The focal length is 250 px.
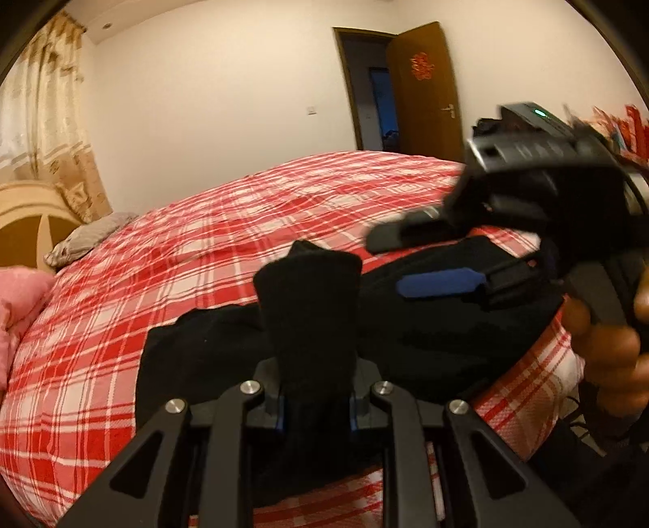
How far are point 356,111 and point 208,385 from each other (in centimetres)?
287.1

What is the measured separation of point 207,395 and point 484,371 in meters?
0.198

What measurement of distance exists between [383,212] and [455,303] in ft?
0.872

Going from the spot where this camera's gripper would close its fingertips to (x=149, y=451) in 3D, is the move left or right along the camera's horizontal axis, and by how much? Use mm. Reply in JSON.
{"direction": "left", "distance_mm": 48}

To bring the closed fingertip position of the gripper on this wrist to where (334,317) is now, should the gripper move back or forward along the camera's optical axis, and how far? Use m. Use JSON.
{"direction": "back", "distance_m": 0.043}

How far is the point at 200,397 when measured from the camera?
147mm

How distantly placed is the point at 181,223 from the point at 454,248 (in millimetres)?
716

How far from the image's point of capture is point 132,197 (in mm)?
1563

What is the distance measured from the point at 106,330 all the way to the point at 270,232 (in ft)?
1.075

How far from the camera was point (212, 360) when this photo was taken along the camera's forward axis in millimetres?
164

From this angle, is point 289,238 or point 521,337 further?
point 289,238

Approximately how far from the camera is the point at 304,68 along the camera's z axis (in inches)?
71.43

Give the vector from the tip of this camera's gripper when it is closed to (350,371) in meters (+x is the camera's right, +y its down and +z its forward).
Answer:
(0.013, 0.000, -0.043)

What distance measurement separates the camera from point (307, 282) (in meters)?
0.084

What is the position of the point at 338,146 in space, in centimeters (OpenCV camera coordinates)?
(22.7, -135.8, 233.1)

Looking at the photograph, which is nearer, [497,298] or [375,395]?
[375,395]

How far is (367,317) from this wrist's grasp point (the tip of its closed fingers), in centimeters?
7.7

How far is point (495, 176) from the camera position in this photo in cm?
6.6

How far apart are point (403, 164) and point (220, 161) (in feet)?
5.446

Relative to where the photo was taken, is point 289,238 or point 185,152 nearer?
point 289,238

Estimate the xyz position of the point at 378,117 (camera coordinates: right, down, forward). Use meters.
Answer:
(1.105, -2.884, 3.726)

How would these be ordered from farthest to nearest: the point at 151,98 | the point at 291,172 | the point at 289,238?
the point at 151,98 > the point at 291,172 > the point at 289,238

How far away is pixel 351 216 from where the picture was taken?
0.431m

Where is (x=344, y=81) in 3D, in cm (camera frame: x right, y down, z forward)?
(29.6, -207.5, 202.2)

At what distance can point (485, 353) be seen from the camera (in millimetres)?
147

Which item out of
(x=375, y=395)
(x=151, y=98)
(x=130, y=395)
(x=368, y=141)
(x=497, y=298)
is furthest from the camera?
(x=368, y=141)

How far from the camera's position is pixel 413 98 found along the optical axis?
2.187 m
